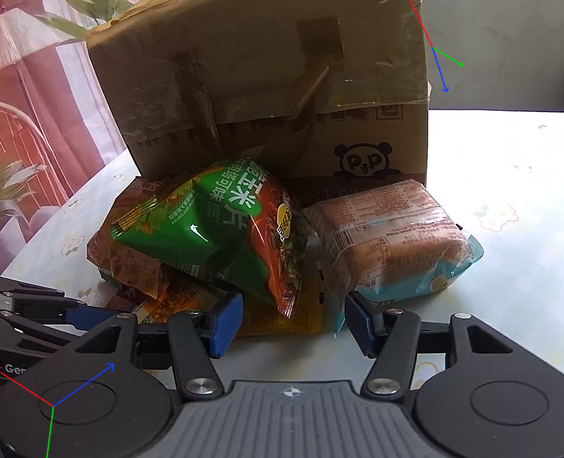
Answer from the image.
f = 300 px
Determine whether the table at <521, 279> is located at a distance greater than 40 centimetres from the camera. No.
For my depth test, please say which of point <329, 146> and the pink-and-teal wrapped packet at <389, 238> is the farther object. Point <329, 146>.
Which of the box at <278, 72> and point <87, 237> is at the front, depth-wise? The box at <278, 72>.
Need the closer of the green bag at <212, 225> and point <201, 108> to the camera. The green bag at <212, 225>.
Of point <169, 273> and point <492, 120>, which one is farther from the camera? Point <492, 120>.
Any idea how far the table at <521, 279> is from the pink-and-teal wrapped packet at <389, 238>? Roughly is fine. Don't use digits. Eleven centimetres.
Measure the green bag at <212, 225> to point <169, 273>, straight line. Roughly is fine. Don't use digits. Six centimetres.
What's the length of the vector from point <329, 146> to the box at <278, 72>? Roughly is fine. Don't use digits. Seven centimetres.
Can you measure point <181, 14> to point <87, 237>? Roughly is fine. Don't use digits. Thirty-two centimetres.
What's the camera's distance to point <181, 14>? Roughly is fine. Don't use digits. Eighteen centimetres.
